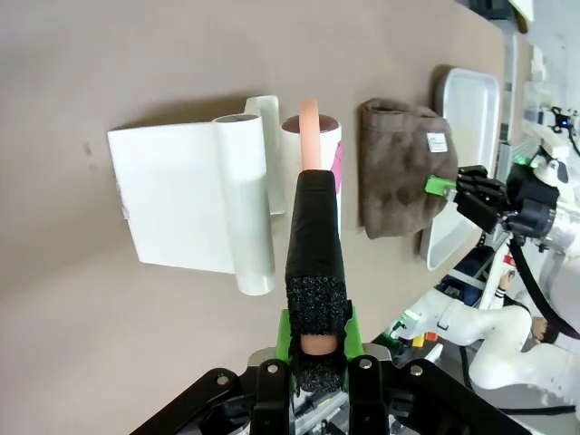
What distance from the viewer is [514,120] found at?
1437 millimetres

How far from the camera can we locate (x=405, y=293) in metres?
0.600

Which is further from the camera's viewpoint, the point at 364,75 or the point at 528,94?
the point at 528,94

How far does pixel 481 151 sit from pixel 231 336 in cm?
64.5

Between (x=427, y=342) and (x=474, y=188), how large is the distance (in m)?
0.903

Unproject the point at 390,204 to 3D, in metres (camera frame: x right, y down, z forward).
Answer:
(0.114, -0.038, 0.385)

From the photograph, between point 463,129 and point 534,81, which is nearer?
point 463,129

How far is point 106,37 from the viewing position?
0.161 metres

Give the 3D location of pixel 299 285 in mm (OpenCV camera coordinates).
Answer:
(1, 16, 106)

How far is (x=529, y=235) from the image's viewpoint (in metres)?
0.336

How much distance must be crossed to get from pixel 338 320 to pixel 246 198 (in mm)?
87

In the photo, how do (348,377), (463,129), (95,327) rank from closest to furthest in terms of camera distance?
(348,377) < (95,327) < (463,129)

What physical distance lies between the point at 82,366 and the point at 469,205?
437mm

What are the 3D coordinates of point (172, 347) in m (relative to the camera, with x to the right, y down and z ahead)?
(-0.117, 0.106, 0.284)

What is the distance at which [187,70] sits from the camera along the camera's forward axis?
20.8 centimetres

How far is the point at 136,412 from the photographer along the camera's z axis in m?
0.277

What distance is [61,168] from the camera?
0.568ft

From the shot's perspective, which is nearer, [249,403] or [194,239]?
[249,403]

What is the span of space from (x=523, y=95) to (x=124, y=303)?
2068 mm

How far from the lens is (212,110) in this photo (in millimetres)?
233

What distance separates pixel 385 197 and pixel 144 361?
318mm

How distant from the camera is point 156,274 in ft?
0.817

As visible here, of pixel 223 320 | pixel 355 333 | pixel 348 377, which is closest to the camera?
pixel 348 377
